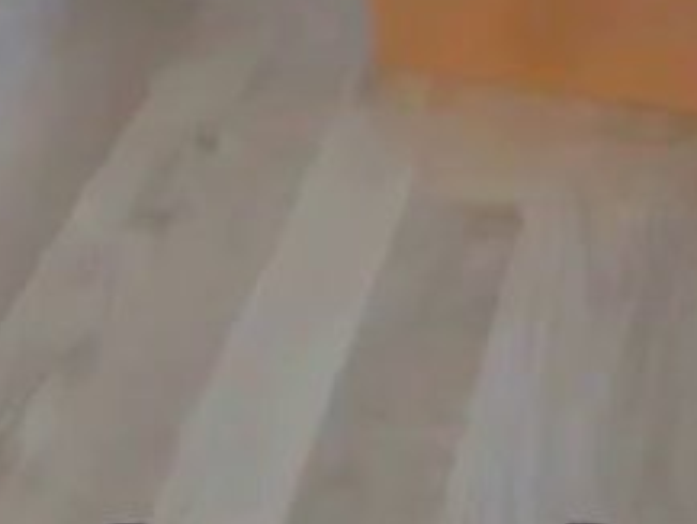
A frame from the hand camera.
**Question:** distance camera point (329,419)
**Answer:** Roughly 35.9 cm

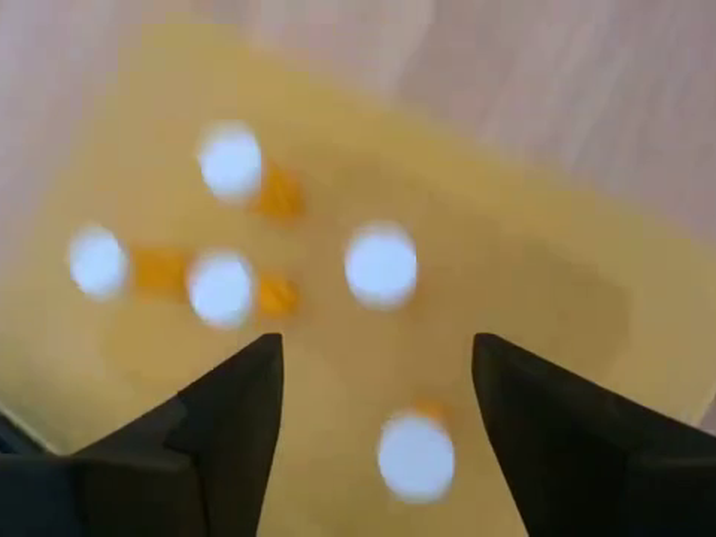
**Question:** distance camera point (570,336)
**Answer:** Roughly 21.6 cm

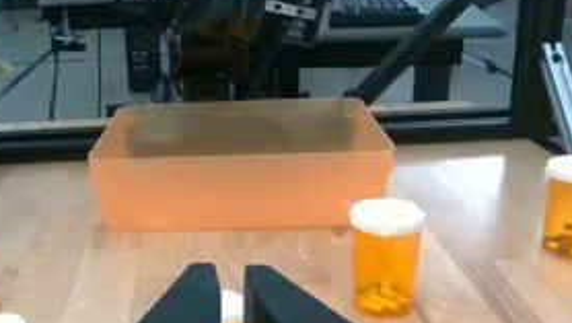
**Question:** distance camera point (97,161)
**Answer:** Roughly 52.5 cm

